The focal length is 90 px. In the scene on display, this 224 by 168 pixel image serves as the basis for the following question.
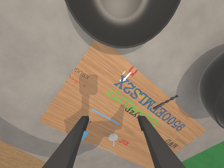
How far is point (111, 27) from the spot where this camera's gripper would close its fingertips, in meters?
0.147

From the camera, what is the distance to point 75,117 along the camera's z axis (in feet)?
0.746

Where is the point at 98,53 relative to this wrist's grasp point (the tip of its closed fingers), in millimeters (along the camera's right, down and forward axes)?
(-28, -109, 38)

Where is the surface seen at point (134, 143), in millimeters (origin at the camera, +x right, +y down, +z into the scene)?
(69, 184, 284)

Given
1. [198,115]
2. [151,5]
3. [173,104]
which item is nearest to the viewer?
[151,5]

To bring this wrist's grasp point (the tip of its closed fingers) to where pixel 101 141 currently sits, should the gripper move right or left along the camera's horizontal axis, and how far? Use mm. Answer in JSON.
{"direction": "left", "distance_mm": 31}

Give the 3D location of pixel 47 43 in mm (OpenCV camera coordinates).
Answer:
(-115, -72, 165)

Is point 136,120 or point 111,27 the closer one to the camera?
point 111,27

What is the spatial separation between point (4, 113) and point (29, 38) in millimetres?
185

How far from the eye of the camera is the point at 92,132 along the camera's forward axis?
0.251m

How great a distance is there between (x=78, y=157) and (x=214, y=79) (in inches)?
15.19

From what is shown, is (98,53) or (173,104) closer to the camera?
(98,53)

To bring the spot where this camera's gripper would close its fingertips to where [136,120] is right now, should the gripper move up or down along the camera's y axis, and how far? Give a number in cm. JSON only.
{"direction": "down", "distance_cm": 4.9}

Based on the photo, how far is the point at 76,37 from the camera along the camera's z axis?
0.166 m

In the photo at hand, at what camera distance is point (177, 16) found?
0.167 meters

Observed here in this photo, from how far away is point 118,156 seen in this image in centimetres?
30.5

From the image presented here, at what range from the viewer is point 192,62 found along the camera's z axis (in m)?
0.203

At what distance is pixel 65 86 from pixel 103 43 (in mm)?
121

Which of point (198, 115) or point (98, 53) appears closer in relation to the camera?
point (98, 53)

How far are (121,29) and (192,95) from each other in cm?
24.1

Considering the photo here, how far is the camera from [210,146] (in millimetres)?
329

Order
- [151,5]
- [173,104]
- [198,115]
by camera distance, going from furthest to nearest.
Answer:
[198,115], [173,104], [151,5]

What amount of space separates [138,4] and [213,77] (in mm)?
175

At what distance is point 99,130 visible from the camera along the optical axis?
251 mm

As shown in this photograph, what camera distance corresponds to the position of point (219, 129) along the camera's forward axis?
298 mm

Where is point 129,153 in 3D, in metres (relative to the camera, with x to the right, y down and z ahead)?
(0.055, 0.223, 0.299)

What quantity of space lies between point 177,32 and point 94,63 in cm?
17.0
